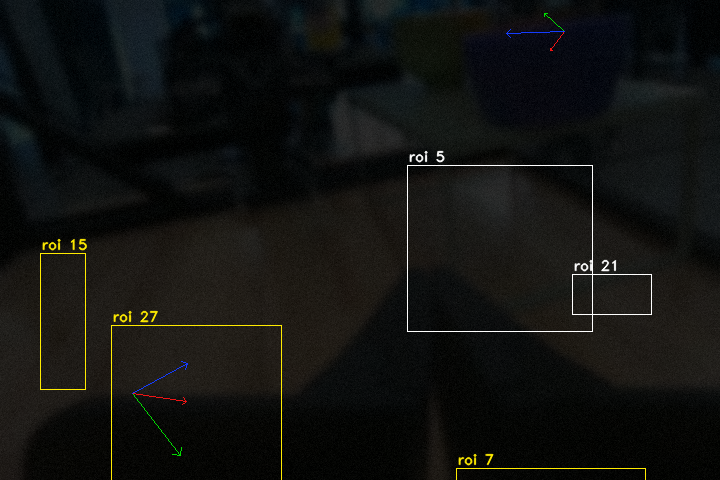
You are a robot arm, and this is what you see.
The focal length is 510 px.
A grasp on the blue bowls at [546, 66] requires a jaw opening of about 67 mm.
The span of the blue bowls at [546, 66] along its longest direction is 103 mm.
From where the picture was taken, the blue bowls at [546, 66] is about 329 mm away.
